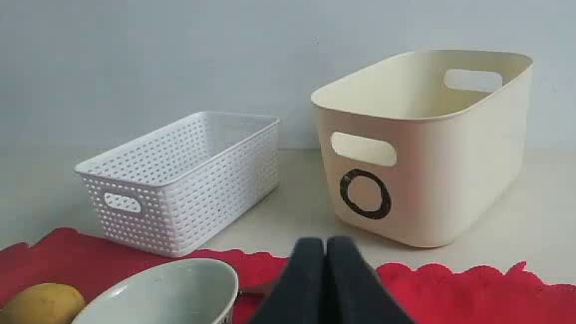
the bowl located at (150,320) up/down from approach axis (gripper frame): 0.213 metres down
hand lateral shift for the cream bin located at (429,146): 0.098 metres to the right
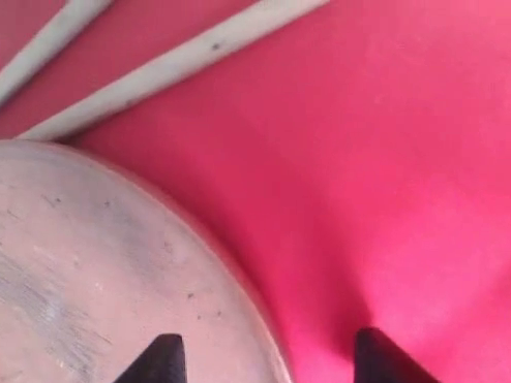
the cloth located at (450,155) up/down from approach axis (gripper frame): 0.052 metres up
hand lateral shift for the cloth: 0.036 metres to the right
